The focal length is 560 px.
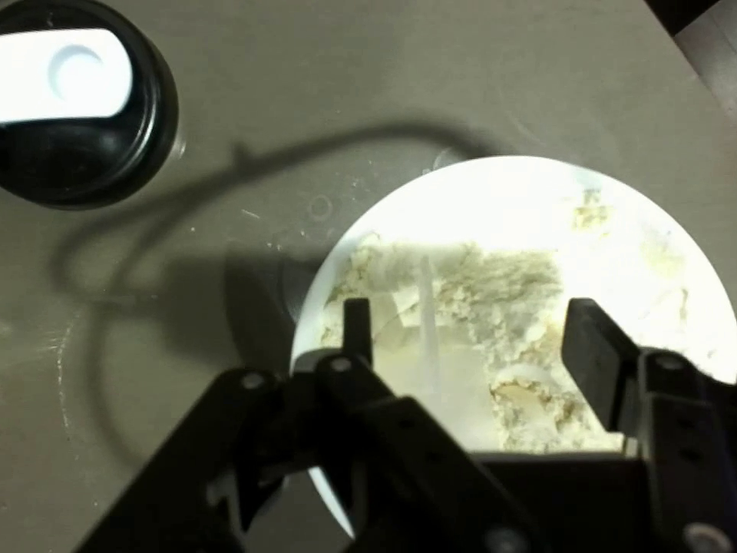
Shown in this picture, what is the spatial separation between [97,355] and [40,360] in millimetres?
28

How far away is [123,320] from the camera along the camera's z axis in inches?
10.79

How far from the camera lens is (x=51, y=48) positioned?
8.84 inches

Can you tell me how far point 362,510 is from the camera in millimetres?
105

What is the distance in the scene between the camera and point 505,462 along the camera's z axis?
0.095 meters

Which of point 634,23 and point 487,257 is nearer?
point 487,257

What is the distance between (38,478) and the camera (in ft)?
0.902

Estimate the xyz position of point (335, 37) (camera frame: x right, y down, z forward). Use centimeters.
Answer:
(-1.6, -11.5, 27.1)

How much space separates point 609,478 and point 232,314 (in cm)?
21.1

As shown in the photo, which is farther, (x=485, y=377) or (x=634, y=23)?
(x=634, y=23)

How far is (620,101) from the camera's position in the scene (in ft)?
0.886

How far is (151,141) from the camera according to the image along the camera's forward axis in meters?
0.258

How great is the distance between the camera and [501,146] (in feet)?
0.889

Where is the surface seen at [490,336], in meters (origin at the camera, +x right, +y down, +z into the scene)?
(0.044, 0.022, 0.205)

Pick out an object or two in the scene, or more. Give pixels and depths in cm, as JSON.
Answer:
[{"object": "translucent measuring spoon", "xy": [428, 338], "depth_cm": 20.8}]

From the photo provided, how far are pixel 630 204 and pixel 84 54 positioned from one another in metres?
0.219

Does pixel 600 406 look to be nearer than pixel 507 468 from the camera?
No

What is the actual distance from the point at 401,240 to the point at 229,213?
0.348 feet
